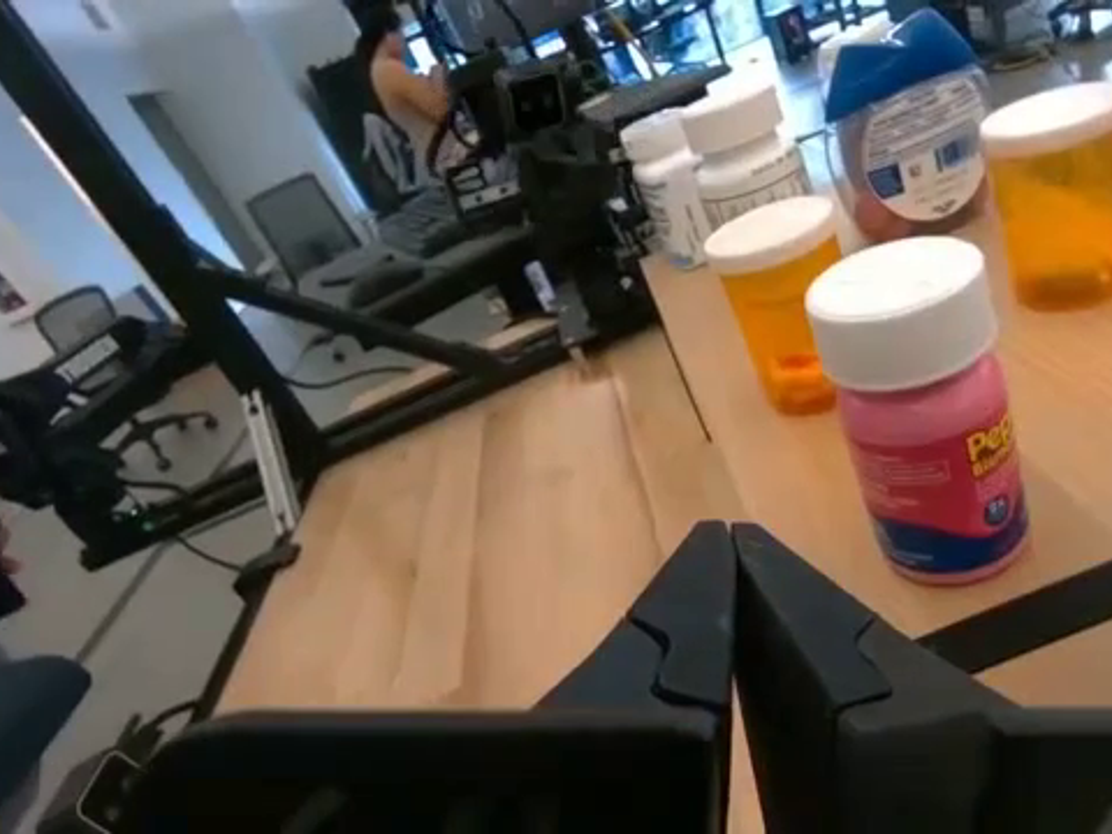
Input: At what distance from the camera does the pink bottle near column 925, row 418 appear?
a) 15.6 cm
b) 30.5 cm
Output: a) 15.6 cm
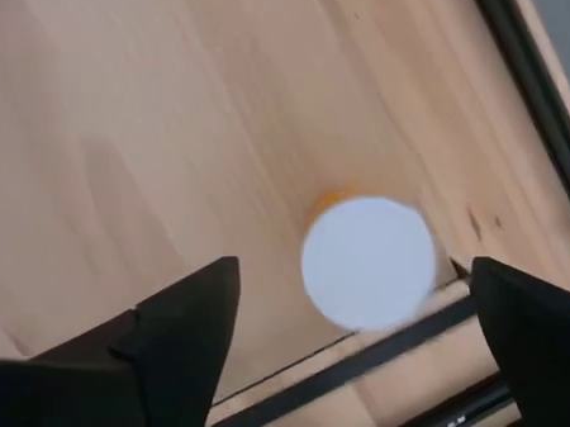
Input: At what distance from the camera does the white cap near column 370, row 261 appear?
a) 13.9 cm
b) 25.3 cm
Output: a) 13.9 cm
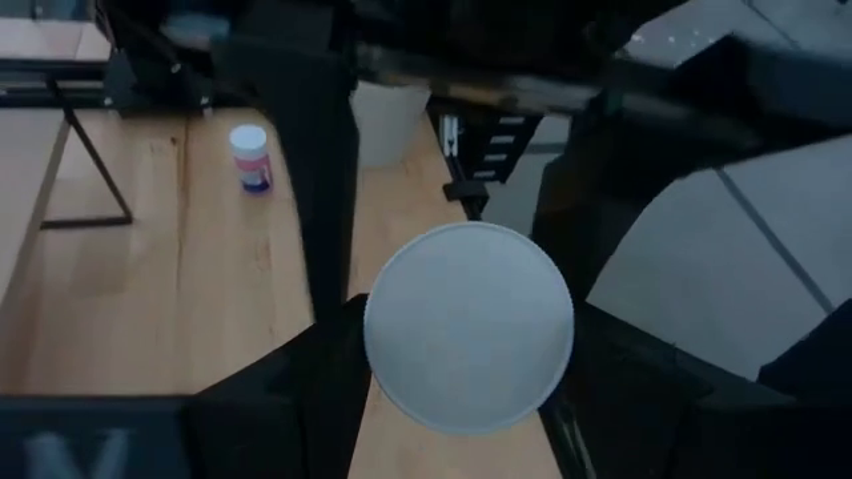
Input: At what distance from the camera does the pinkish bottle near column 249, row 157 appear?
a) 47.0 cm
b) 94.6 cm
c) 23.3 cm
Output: a) 47.0 cm
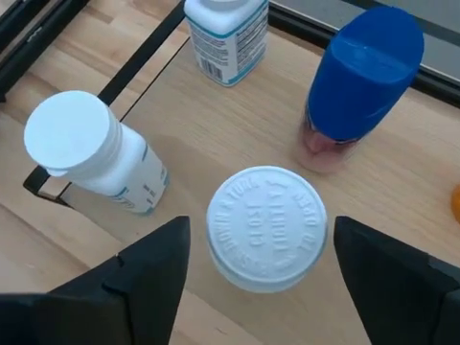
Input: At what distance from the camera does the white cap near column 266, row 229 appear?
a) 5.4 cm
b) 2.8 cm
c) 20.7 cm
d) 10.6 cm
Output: d) 10.6 cm
